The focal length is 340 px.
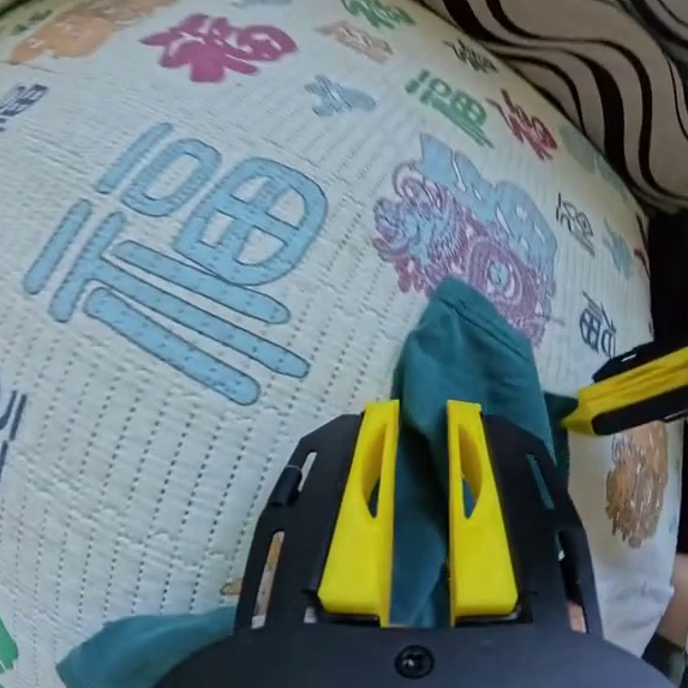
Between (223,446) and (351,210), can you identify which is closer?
(223,446)

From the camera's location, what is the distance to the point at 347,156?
213 millimetres

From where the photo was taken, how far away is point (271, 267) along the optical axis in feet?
0.58

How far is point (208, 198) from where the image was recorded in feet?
0.58

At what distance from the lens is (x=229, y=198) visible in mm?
180

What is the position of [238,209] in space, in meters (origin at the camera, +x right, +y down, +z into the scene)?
(-0.060, -0.074, 0.179)

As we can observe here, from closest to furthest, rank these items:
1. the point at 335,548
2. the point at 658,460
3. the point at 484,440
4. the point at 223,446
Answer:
the point at 335,548 → the point at 484,440 → the point at 223,446 → the point at 658,460

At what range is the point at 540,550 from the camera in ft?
0.18

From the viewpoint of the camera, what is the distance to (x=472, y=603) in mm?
49

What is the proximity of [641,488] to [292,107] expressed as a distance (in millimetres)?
468

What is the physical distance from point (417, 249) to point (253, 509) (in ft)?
0.57

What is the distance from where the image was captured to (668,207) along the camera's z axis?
367mm

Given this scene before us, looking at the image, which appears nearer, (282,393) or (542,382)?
(282,393)

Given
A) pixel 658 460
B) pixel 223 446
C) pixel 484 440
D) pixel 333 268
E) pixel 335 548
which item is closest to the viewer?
pixel 335 548

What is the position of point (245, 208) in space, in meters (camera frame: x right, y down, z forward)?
(-0.056, -0.075, 0.181)

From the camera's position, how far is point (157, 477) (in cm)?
13.4

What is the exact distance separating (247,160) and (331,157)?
5.4 cm

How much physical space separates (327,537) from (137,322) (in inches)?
5.29

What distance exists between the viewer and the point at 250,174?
7.37 inches

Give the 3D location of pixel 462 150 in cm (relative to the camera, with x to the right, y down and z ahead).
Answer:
(9.3, -17.1, 25.8)

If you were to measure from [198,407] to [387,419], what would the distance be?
9.0cm

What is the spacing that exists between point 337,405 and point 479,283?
13.1 centimetres

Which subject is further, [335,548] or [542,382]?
[542,382]
